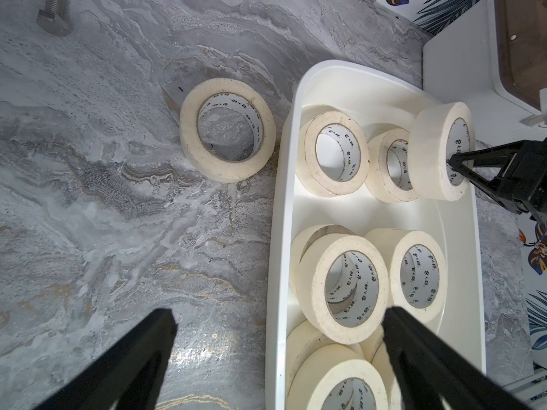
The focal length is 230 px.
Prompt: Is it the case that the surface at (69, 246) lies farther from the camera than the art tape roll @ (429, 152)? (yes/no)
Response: no

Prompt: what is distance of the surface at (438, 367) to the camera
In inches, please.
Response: 2.5 inches

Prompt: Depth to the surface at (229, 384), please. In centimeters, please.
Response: 28.3 centimeters

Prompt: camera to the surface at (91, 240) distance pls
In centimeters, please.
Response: 24.1 centimeters

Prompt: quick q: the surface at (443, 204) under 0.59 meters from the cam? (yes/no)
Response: yes

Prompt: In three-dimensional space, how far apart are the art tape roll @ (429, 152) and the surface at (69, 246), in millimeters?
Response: 421 millimeters

